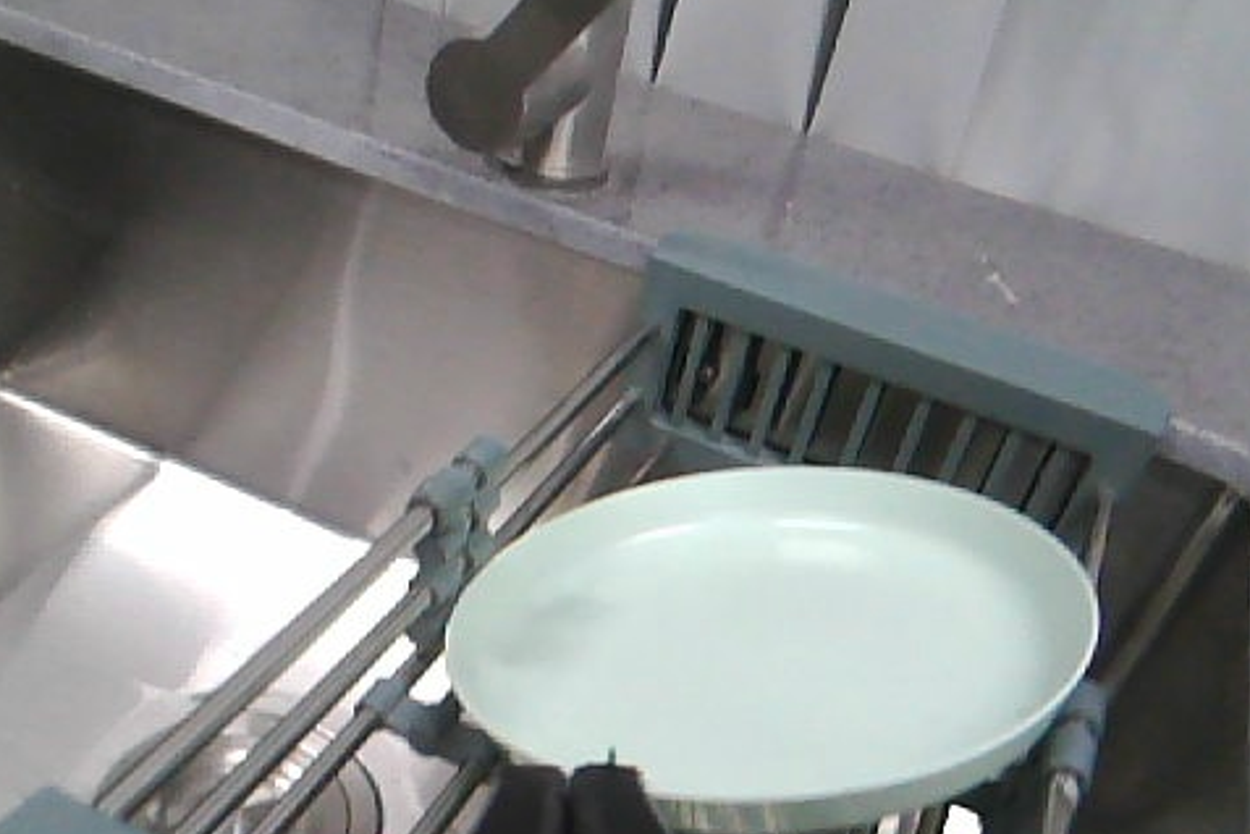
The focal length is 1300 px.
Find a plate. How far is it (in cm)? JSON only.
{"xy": [816, 649], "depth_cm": 38.9}
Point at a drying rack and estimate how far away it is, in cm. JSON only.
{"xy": [763, 360], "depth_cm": 49.8}
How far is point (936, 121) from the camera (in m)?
0.605
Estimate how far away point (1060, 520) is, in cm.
47.4
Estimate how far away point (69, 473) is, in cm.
65.2
